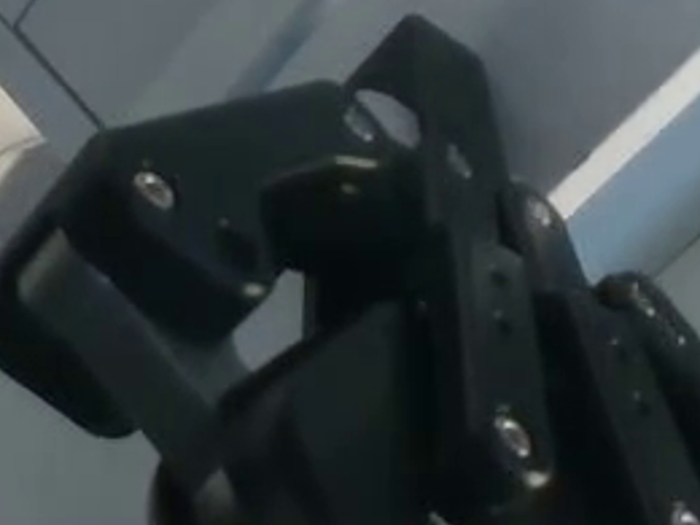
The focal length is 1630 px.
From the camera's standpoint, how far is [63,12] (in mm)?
487

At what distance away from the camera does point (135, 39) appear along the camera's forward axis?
477mm

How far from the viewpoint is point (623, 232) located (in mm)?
452

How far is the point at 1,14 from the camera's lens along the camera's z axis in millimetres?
498
